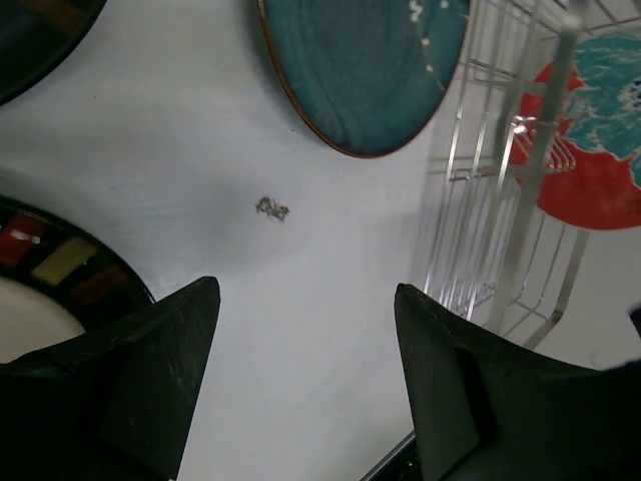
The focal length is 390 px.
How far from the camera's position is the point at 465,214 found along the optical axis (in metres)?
0.490

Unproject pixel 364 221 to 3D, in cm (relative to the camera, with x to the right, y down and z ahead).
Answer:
(3.8, -2.0, 34.7)

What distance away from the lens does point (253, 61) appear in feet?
0.738

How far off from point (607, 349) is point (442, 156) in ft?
1.562

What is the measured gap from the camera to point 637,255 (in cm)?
57.9

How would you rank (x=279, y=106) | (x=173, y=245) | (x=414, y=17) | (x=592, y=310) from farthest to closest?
(x=592, y=310) > (x=414, y=17) > (x=279, y=106) > (x=173, y=245)

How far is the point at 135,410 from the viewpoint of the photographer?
0.084 m

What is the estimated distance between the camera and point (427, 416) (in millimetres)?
102

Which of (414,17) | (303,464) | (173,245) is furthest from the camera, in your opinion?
(303,464)

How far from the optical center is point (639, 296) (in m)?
0.587

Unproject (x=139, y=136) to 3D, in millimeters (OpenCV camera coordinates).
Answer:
(-89, -53, 192)

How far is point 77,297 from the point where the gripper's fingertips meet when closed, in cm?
10.8

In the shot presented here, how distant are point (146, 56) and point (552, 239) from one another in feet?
2.217

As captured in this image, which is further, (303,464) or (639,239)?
(639,239)

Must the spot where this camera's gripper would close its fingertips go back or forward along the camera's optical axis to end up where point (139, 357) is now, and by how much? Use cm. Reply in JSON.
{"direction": "back", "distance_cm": 6.4}

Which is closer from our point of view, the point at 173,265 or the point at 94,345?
the point at 94,345

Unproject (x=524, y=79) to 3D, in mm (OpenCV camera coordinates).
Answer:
(259, -209, 494)

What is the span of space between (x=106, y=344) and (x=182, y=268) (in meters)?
0.153

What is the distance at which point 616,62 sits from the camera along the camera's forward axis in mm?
422

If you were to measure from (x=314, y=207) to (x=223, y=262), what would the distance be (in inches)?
3.28

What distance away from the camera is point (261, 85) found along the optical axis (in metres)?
0.233

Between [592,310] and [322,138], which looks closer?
[322,138]

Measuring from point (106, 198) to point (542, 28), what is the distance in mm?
544

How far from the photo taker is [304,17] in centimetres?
23.0

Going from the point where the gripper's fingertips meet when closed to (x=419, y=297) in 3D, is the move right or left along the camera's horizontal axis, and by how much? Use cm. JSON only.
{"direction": "right", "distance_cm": 3.7}

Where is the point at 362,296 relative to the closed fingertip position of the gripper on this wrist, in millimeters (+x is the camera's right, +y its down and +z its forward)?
(46, 33, 230)

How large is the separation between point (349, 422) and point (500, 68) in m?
0.434
